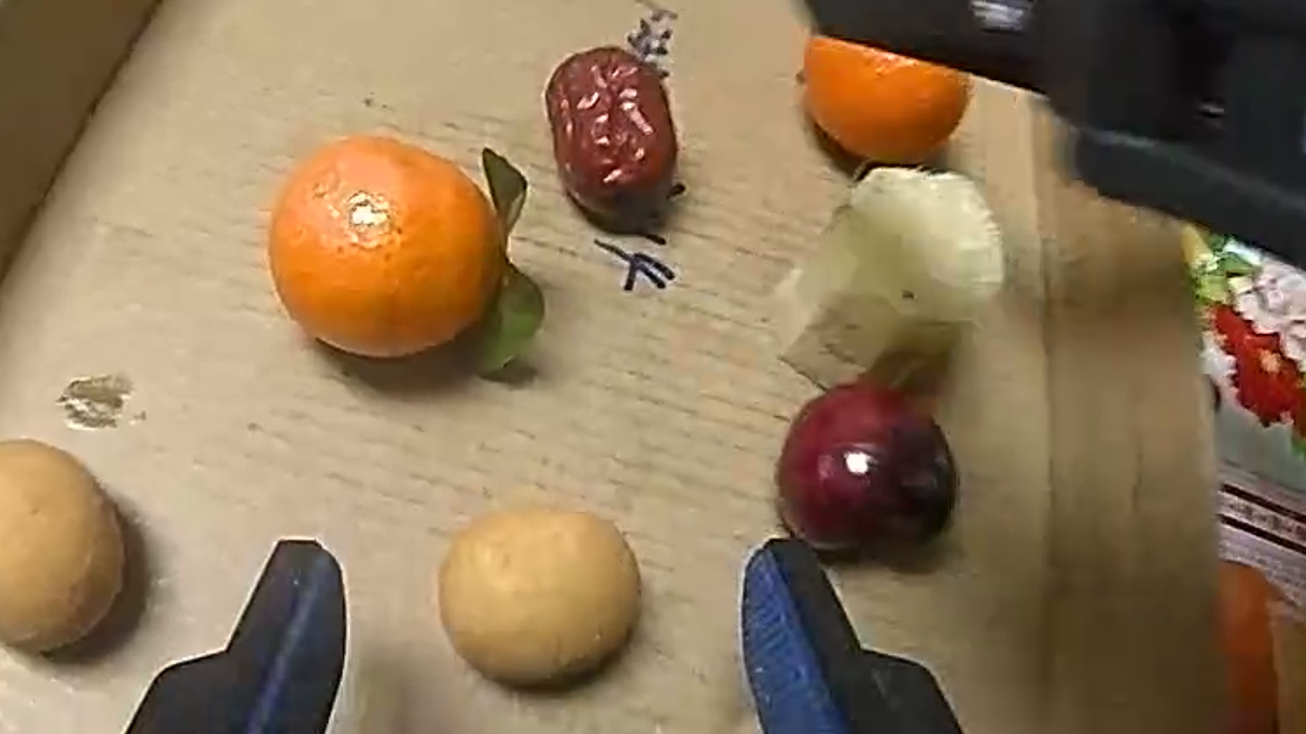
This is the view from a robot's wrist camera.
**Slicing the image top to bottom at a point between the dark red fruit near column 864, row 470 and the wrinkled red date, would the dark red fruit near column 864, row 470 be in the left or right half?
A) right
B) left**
A)

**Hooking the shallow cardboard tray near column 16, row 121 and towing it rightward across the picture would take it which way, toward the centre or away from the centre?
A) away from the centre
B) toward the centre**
B)

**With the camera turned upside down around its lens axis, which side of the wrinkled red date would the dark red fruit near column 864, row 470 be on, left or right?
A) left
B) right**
A)

